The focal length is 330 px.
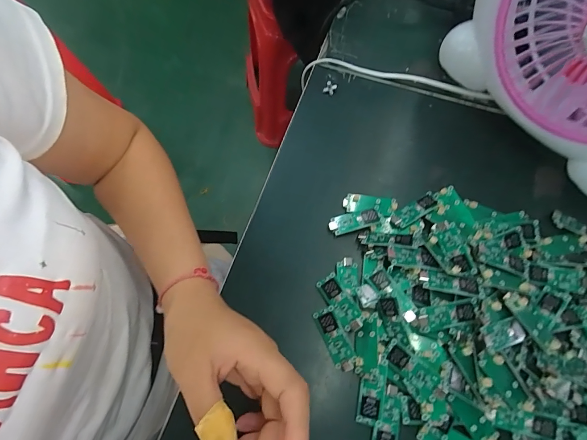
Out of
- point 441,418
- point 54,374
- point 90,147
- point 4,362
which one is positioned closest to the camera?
point 4,362

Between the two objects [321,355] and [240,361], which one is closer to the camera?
[240,361]

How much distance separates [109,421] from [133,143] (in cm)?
25.4

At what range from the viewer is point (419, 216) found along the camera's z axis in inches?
12.31

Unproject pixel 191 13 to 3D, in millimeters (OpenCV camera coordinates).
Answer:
(-530, -1072, 1725)

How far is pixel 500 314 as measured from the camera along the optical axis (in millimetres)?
266

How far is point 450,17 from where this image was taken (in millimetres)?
413

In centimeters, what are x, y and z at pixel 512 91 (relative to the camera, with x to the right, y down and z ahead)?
(20.9, -12.3, 31.7)

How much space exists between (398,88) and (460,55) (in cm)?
6.7

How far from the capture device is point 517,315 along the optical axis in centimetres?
26.8

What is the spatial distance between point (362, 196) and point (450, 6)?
27.7cm

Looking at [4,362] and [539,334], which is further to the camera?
[539,334]

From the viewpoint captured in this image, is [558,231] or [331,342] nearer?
[331,342]

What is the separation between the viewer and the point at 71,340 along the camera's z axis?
183mm

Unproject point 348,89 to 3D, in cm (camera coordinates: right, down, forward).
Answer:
(6.3, -15.2, 38.7)

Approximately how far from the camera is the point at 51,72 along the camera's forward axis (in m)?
0.219

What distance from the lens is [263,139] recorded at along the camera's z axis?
3.957 feet

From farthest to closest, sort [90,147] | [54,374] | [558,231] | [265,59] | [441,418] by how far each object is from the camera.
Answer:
1. [265,59]
2. [558,231]
3. [90,147]
4. [441,418]
5. [54,374]

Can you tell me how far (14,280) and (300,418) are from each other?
0.152 metres

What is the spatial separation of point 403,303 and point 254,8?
91.0 cm

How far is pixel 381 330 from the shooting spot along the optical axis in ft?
0.921

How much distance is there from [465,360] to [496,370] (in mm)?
22

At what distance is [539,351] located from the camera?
260mm
